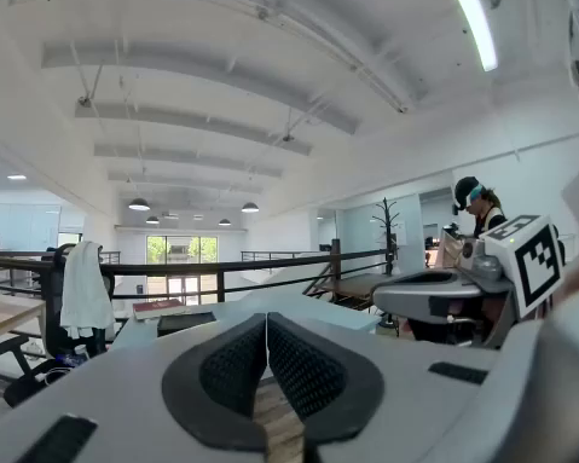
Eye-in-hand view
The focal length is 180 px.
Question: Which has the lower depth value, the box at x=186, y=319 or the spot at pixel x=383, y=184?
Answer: box at x=186, y=319

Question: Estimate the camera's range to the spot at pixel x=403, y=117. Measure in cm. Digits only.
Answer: 319.8

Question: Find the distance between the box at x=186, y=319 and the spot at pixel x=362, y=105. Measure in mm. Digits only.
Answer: 4253

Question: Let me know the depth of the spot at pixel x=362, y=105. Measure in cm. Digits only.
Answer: 312.8

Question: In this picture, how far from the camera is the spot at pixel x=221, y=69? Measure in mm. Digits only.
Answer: 2087

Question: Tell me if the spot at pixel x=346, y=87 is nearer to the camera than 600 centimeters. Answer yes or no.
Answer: yes

